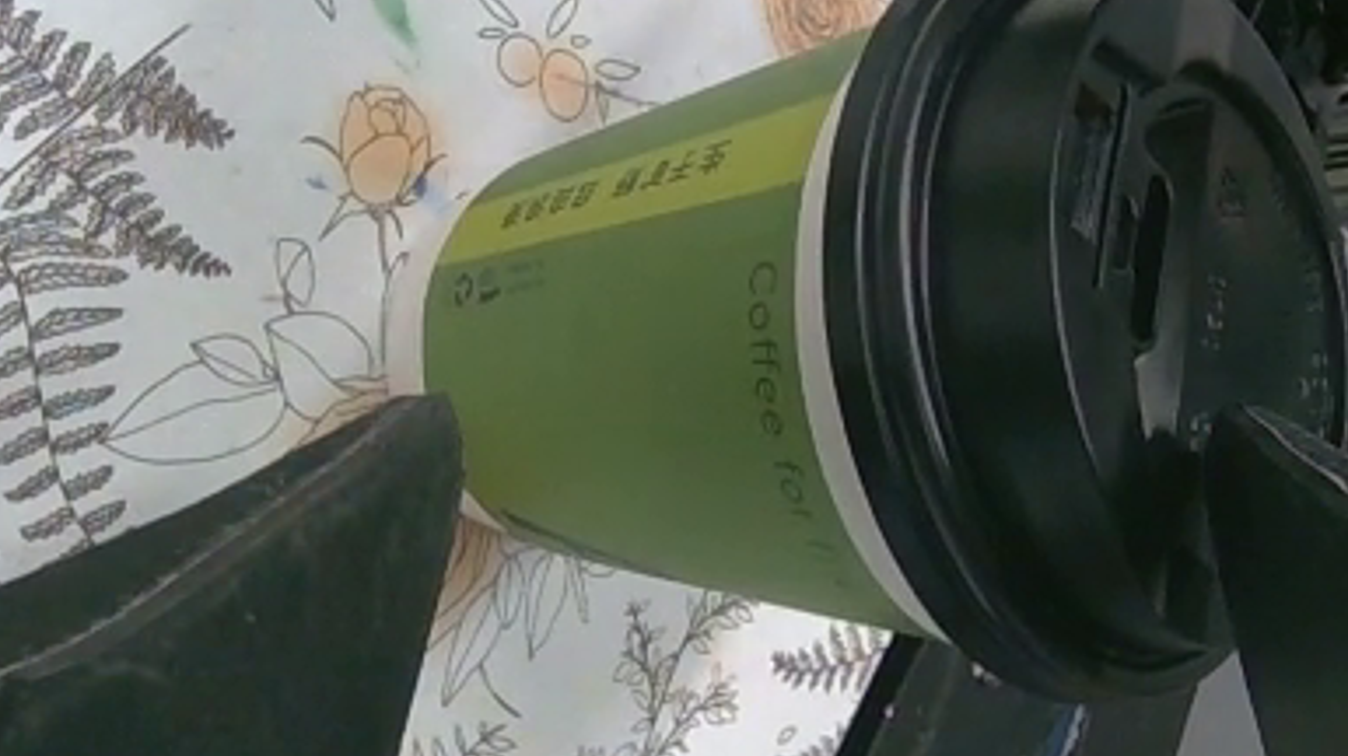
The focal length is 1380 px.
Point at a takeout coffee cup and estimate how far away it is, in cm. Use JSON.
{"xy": [877, 327], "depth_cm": 12.9}
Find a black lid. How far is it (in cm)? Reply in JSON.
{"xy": [1087, 257], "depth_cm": 13.1}
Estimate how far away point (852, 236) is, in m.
0.132
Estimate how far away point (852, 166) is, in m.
0.134
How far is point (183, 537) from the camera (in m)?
0.099
